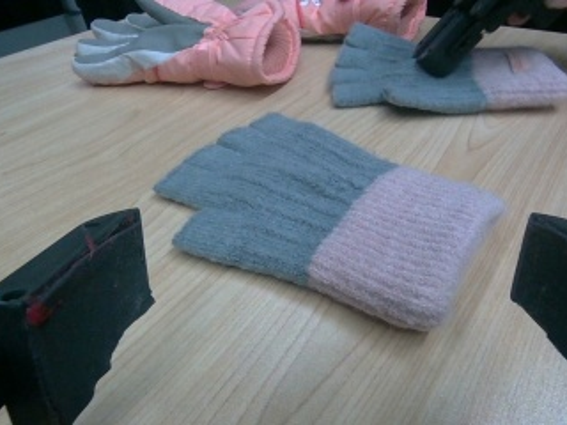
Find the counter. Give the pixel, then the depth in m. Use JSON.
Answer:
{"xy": [27, 149], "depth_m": 0.260}

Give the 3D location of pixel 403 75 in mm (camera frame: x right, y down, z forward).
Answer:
(87, -100, 276)

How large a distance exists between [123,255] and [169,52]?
0.867ft

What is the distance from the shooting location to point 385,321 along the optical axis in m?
0.140

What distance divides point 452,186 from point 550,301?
90 mm

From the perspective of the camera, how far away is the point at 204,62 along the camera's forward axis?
0.954 feet

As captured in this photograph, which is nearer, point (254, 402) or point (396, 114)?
point (254, 402)

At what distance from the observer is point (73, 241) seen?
7.4 cm

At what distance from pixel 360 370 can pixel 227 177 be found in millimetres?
115

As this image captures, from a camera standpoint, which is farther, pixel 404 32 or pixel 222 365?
pixel 404 32

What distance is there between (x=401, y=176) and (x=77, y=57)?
11.84 inches

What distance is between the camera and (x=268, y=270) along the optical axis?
0.156m

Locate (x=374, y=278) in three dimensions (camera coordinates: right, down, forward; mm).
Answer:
(33, 24, 137)

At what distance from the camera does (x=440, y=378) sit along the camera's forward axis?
0.122 m

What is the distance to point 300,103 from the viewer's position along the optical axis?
28.1cm

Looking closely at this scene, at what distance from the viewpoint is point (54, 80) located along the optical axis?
1.164ft

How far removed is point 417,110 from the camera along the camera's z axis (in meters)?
0.260

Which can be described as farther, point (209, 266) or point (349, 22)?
point (349, 22)
